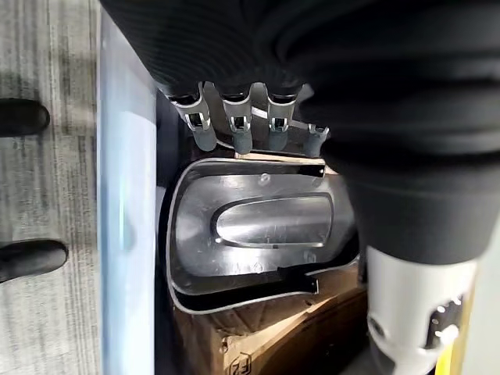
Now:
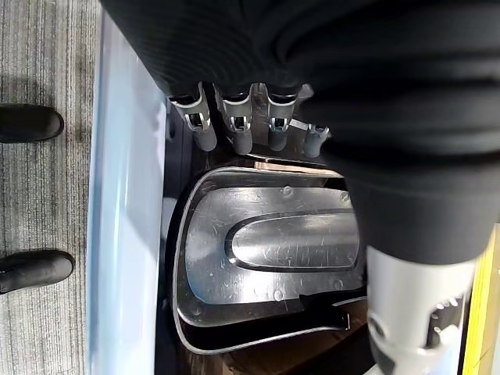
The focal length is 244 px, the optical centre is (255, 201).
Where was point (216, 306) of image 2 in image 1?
[204, 278]
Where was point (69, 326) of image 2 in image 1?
[65, 311]
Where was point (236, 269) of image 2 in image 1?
[221, 246]
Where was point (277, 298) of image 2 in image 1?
[258, 271]
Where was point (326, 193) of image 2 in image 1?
[300, 179]
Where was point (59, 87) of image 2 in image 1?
[43, 81]
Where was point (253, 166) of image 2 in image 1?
[233, 156]
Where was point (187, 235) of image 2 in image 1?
[177, 218]
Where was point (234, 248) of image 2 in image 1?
[219, 229]
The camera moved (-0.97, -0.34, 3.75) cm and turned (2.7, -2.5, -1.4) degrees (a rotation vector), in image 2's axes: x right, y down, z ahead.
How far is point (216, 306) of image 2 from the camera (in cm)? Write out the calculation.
Match in image 1: (204, 278)
Lens distortion: small
Without the rotation = (204, 278) rotated by (-2.7, 2.5, 1.4) degrees = (212, 289)
Disparity in y = 289 - 306 = -17 px
Pixels from centre = 289 - 201 = 88 px
Depth = (focal length × move down - pixels from centre × move ahead) / disparity = (244 × (-0.34) - 88 × 3.75) / (-17) = (-82.96 - 330) / (-17) = -412.96 / (-17) = 24.3 cm
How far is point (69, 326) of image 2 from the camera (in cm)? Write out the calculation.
Match in image 1: (65, 311)
Lens distortion: small
Without the rotation = (65, 311) rotated by (-2.7, 2.5, 1.4) degrees = (75, 317)
Disparity in y = 317 - 326 = -9 px, too small to triangulate
Depth by eye ≈ 59.1 cm
